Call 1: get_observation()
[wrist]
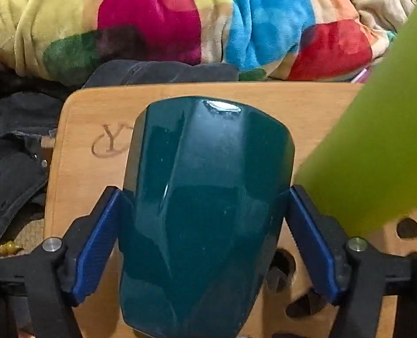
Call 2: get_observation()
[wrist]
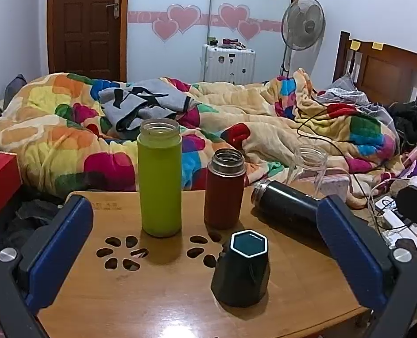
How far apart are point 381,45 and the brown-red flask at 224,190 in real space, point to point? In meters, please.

1.496 meters

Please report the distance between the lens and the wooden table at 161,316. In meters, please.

0.301 meters

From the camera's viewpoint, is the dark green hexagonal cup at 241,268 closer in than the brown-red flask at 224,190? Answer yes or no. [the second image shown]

Yes

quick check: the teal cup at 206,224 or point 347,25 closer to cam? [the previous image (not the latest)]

The teal cup at 206,224

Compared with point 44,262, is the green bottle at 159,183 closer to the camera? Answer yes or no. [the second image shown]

No

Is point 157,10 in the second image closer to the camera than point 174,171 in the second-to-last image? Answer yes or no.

No

